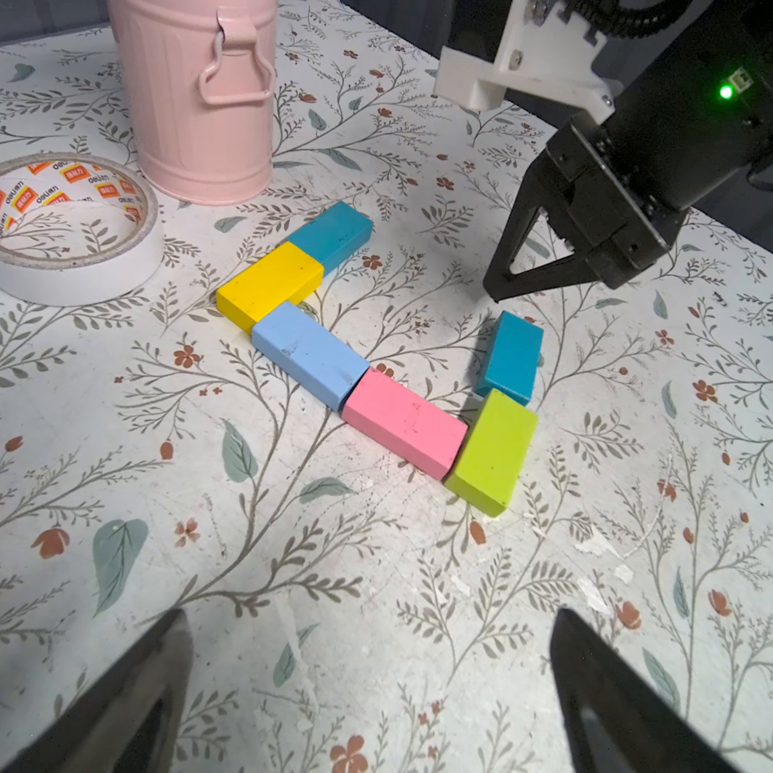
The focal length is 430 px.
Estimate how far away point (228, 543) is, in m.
0.186
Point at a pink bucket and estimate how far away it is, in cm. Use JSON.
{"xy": [196, 99], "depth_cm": 24.2}
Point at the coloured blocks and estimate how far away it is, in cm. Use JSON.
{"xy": [404, 426], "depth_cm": 22.0}
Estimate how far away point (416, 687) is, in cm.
17.3
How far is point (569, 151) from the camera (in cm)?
17.8
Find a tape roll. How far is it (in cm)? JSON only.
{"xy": [66, 274], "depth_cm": 21.3}
